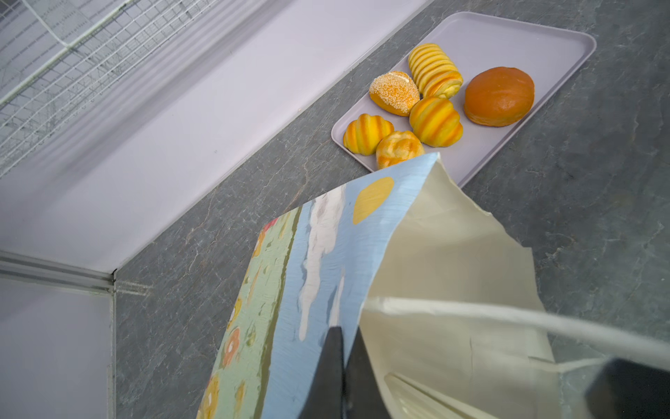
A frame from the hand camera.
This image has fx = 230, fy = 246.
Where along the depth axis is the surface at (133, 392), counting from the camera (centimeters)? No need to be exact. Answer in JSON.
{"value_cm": 40}
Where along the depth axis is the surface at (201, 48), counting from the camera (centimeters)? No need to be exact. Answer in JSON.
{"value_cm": 43}
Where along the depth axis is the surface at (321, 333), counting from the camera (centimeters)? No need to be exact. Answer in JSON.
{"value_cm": 11}
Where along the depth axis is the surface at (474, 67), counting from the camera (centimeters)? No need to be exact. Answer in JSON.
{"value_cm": 44}
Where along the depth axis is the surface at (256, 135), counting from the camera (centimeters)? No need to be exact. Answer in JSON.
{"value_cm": 57}
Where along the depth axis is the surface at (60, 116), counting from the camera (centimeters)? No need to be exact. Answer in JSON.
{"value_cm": 37}
